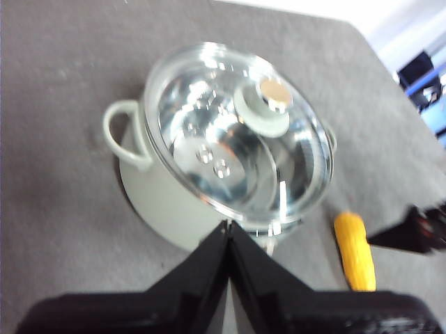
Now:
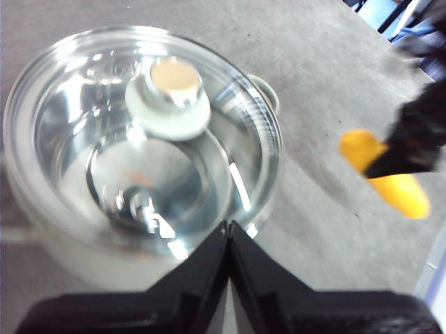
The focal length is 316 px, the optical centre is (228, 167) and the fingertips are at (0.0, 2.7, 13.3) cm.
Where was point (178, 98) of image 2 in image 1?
[272, 104]
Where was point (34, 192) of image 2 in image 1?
[152, 132]
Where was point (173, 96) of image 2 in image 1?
[269, 101]
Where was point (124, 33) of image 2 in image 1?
[245, 56]
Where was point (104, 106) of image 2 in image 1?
[205, 104]
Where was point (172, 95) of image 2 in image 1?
[269, 101]
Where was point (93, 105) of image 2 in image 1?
[198, 100]
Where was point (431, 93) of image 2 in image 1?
out of view
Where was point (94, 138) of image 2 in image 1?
[188, 124]
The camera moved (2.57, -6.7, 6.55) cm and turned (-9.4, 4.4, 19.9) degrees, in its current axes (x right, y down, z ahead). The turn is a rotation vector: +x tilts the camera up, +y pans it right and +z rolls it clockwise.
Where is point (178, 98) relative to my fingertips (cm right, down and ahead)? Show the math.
Same point in image 1: (272, 104)
Lens distortion: small
Without the rotation = (272, 104) rotated by (9.4, -4.4, -19.9) degrees = (215, 42)
Shift in y = 42 - 98 = -56 px
Pixels from centre = 42 - 167 = -125 px
Depth = (focal length * move down - pixels from centre * move ahead) / shift = (316 * (-6.7) - (-125) * 6.55) / (-56) = (-2117.2 - (-818.75)) / (-56) = -1298.45 / (-56) = 23.2 cm
Right of the camera = (x - centre x) * depth / focal length = (178 - 228) * 23.2 / 316 = -3.7 cm
Down from the camera = (y - centre y) * depth / focal length = (98 - 167) * 23.2 / 316 = -5.1 cm
From the fingertips = (right, down, depth) - fingertips = (-3.7, -5.1, 23.2) - (0.0, 2.7, 13.3) = (-3.7, -7.8, 9.9) cm
Would the fingertips close on that exact spot? no
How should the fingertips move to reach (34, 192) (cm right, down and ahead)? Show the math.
Same point in image 1: (152, 132)
Lens distortion: small
Without the rotation = (152, 132) rotated by (9.4, -4.4, -19.9) degrees = (107, 112)
Shift in y = 112 - 192 = -80 px
Pixels from centre = 112 - 167 = -55 px
Depth = (focal length * move down - pixels from centre * move ahead) / shift = (316 * (-6.7) - (-55) * 6.55) / (-80) = (-2117.2 - (-360.25)) / (-80) = -1756.95 / (-80) = 22.0 cm
Right of the camera = (x - centre x) * depth / focal length = (34 - 228) * 22.0 / 316 = -13.5 cm
Down from the camera = (y - centre y) * depth / focal length = (192 - 167) * 22.0 / 316 = 1.7 cm
From the fingertips = (right, down, depth) - fingertips = (-13.5, 1.7, 22.0) - (0.0, 2.7, 13.3) = (-13.5, -1.0, 8.7) cm
Would the fingertips close on that exact spot? no
